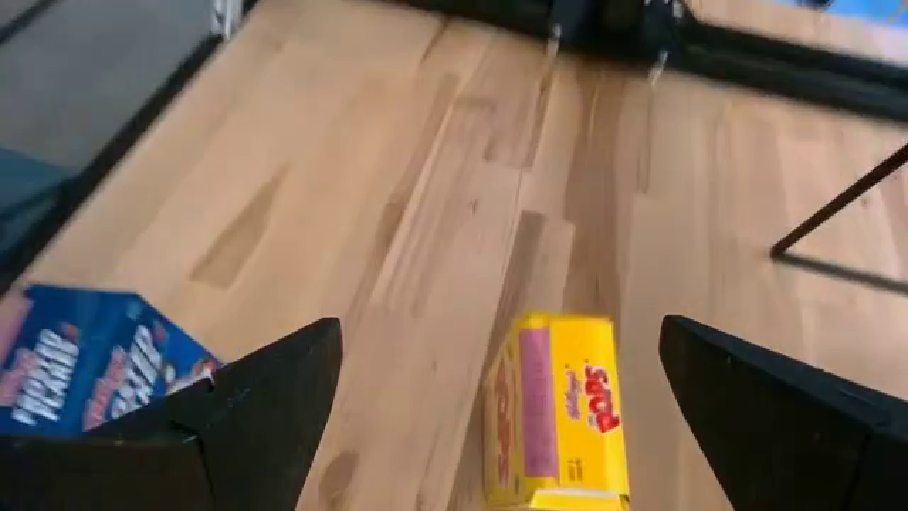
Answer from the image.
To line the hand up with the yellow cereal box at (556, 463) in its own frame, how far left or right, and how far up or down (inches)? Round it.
Move the gripper 1 inch to the right and 3 inches down.

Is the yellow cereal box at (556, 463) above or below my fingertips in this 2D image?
The yellow cereal box at (556, 463) appears below the fingertips in the 2D image.

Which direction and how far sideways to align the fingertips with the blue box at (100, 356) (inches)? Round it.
Left by 6 inches.

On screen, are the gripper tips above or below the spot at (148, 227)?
In the photo, the gripper tips are below the spot at (148, 227).

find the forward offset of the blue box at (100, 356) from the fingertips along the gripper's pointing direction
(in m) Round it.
0.05 metres.

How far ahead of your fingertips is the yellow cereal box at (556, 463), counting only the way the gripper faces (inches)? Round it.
1 inch.

